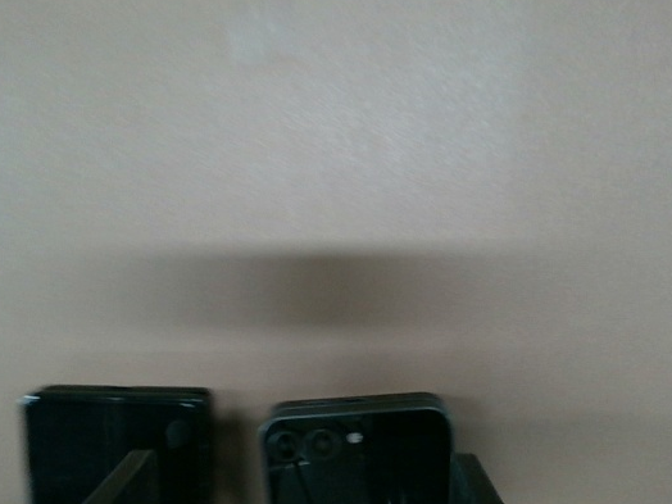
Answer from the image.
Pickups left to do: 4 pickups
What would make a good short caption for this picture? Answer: Dark glossy devices on a pale surface
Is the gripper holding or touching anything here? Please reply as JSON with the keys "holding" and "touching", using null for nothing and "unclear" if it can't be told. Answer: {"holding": "unclear", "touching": "unclear"}
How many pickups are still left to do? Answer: There are 4 pickups left to do.
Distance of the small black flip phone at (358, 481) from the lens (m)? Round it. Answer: 0.18
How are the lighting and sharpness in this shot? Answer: It is dimly lit and a bit soft and grainy, with a blurry shadow band across the middle.
